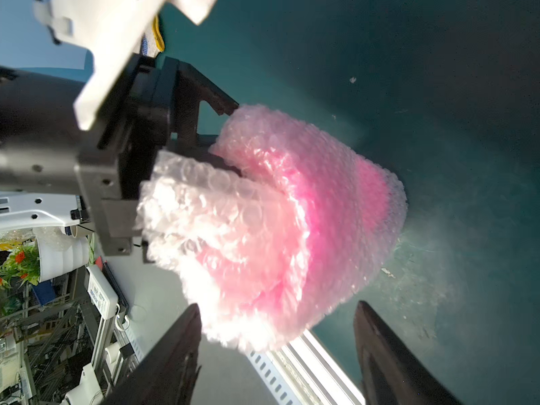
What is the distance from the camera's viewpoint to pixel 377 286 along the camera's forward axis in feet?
0.790

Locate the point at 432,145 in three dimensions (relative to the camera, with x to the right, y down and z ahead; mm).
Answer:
(146, -48, 202)

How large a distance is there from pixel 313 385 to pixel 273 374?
2.55 inches

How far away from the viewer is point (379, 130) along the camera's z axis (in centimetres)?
22.5

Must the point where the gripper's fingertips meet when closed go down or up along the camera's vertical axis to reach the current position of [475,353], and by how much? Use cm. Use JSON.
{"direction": "down", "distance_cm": 7.4}

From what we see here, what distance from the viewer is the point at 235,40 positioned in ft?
1.044

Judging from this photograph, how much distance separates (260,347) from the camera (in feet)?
0.343

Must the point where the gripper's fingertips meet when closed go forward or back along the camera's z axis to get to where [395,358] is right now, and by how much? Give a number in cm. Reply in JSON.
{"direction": "back", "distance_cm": 2.6}

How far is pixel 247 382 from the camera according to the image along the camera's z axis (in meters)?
0.371

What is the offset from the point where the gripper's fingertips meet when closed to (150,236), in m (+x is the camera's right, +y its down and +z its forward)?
(-0.050, -0.035, -0.003)

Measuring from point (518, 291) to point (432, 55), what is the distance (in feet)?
0.636

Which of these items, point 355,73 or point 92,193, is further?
point 355,73

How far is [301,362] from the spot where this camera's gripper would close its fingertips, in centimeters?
26.2

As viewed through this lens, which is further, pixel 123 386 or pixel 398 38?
pixel 398 38

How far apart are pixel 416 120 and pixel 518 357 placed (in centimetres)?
19.8

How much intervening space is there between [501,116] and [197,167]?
232 millimetres

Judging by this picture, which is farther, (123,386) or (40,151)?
(40,151)

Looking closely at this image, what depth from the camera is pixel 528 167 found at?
0.556ft

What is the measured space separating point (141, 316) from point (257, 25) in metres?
0.634

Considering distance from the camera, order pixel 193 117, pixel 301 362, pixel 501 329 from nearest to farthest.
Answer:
pixel 193 117 → pixel 501 329 → pixel 301 362

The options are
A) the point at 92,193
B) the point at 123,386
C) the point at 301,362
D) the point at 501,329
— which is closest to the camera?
the point at 123,386

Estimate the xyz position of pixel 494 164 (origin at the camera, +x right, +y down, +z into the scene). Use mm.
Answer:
(180, -28, 180)

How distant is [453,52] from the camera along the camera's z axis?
0.187 metres

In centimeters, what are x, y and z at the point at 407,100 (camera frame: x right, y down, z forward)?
(12.8, -8.9, 20.9)

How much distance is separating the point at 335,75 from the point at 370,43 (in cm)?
4.1

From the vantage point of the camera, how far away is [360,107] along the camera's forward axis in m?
0.233

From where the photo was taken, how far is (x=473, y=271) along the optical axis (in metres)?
0.194
